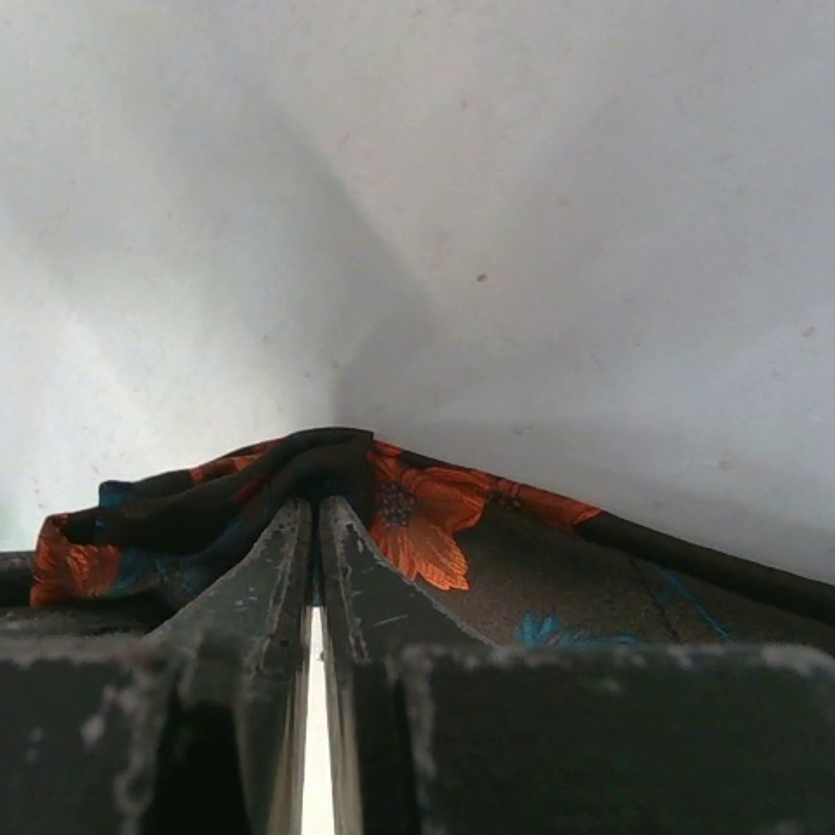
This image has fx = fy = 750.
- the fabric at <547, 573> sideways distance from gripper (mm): right by 42
